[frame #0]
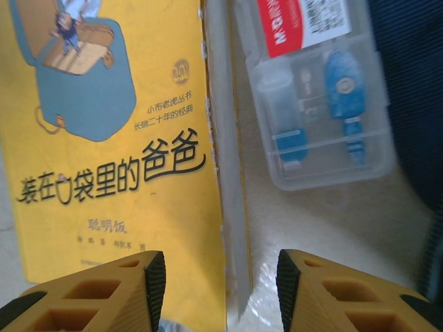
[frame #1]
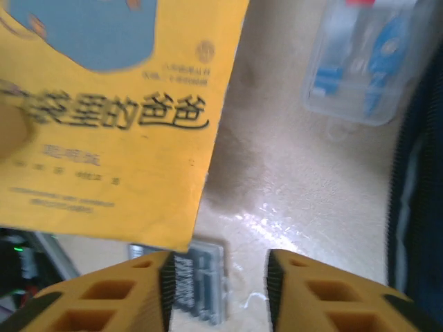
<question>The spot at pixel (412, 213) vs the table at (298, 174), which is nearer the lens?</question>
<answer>The spot at pixel (412, 213).</answer>
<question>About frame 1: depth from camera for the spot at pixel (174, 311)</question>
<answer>About 8.2 in.</answer>
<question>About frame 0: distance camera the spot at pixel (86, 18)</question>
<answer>About 5.1 in.</answer>
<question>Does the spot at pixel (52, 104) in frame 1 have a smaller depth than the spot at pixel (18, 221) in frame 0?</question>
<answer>Yep.</answer>
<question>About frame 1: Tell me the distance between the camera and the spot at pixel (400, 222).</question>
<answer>About 4.0 in.</answer>
